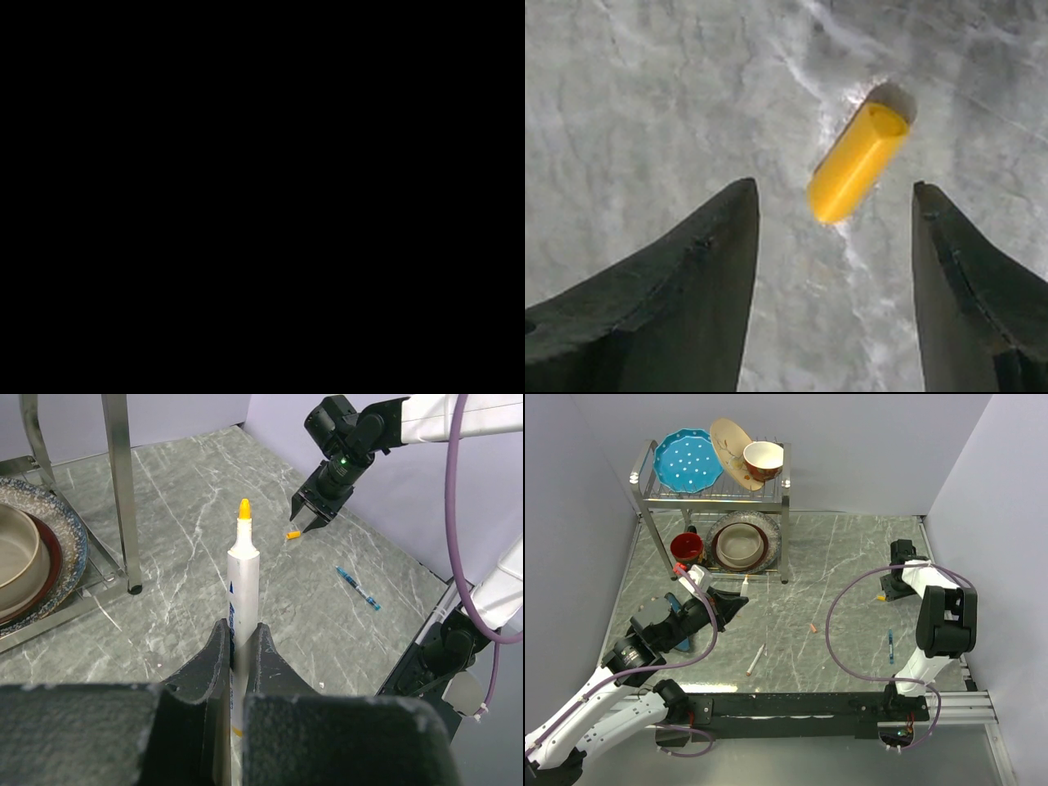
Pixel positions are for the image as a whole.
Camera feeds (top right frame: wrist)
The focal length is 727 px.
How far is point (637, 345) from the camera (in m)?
0.073
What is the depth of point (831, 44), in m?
0.164
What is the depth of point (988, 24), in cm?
15.3
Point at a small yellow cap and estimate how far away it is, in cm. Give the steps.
Pixel: (861, 162)
Edge pixels: (816, 218), (892, 109)
Size in the image = √((892 − 816)² + (218 − 109)²) = 133 px
Actual size ≈ 3.2 cm
Distance = focal length × actual size ÷ size in the image = 727 × 3.2 ÷ 133 = 17.5 cm
